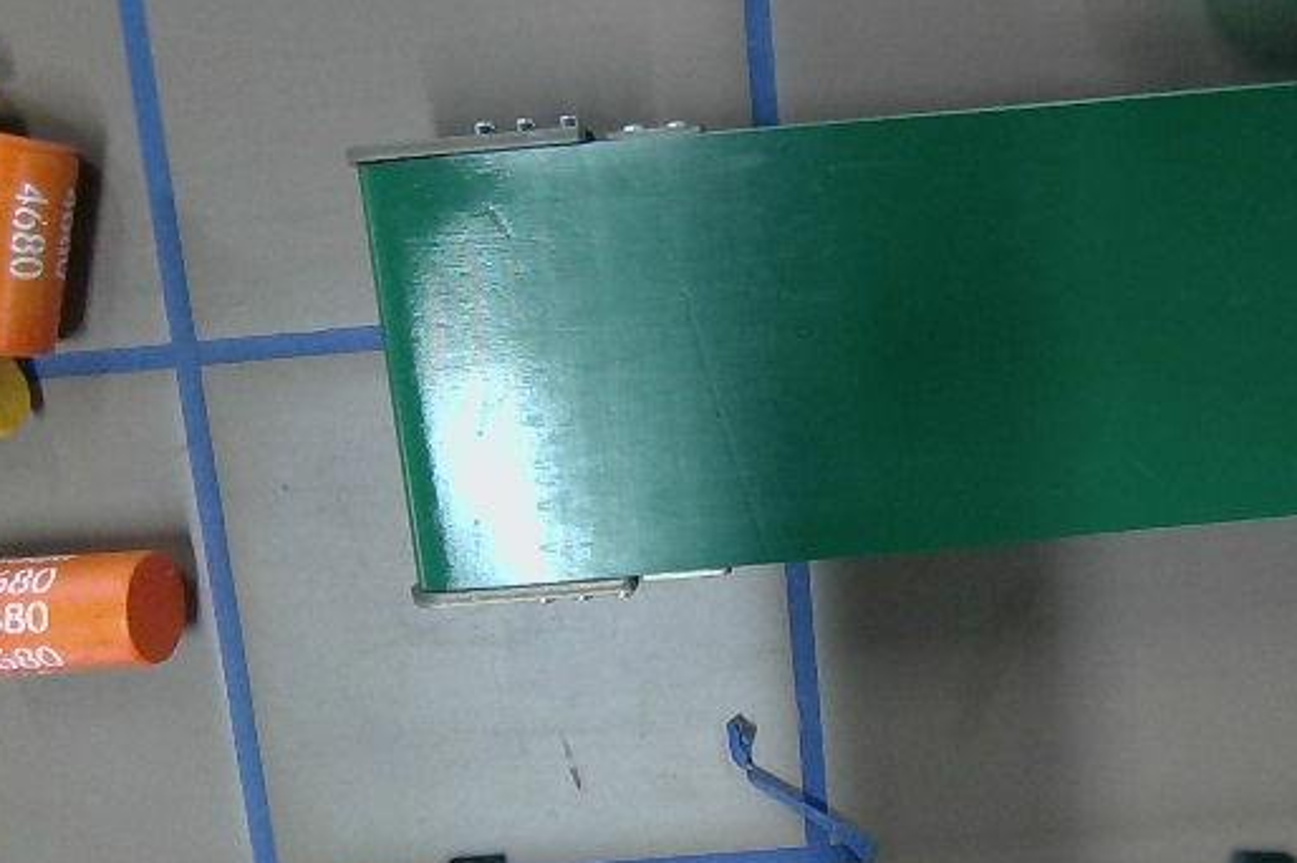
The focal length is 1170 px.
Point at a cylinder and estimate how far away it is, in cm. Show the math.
Location: (56, 611)
Opposite edges: (74, 557), (81, 668)
Apparent size = √((81 − 74)² + (668 − 557)²) = 111 px
Physical size ≈ 4.3 cm
Distance = focal length × physical size / apparent size = 1170 × 4.3 / 111 = 45.3 cm
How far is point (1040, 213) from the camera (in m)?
0.40
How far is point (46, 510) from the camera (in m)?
0.49
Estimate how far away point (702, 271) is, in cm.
39.8
